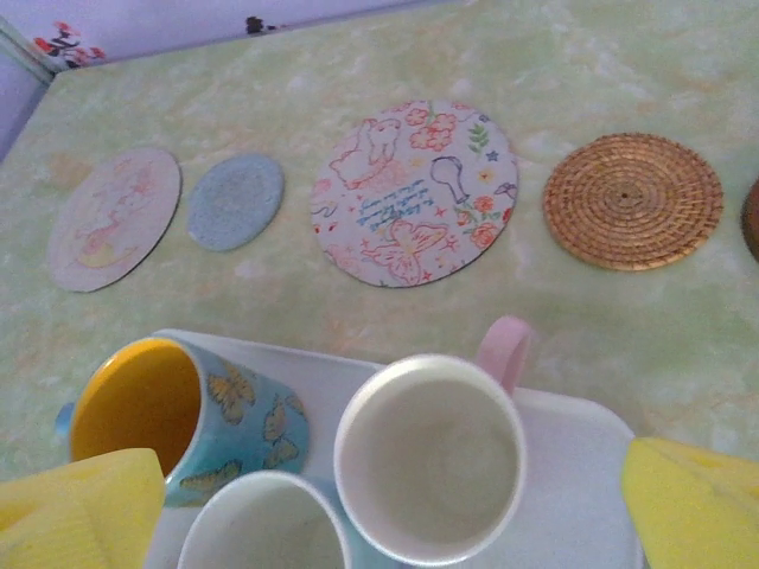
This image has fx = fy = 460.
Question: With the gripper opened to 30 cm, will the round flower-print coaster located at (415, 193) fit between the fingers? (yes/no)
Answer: Yes

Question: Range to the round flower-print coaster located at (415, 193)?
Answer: That's 37.3 cm.

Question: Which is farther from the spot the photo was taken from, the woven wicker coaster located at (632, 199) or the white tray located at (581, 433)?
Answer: The woven wicker coaster, by depth.

